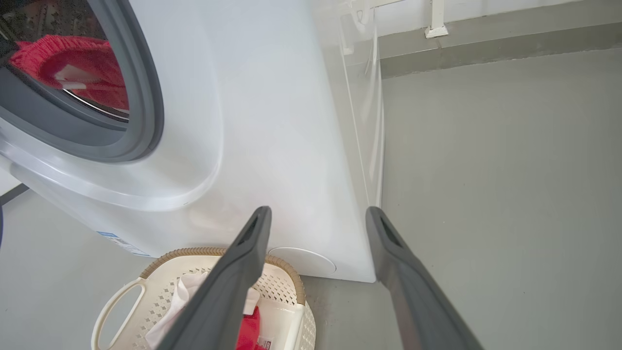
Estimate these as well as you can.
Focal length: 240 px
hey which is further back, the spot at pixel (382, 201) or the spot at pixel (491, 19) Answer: spot at pixel (491, 19)
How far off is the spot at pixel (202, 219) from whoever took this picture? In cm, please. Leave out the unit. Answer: 33.3
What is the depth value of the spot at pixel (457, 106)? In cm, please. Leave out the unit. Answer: 63.5
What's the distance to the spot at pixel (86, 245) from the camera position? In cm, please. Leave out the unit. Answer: 70.0
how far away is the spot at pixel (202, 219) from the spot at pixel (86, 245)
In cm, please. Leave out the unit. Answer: 66.1
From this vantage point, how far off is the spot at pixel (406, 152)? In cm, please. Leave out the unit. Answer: 57.7
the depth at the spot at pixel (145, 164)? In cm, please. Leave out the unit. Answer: 29.8
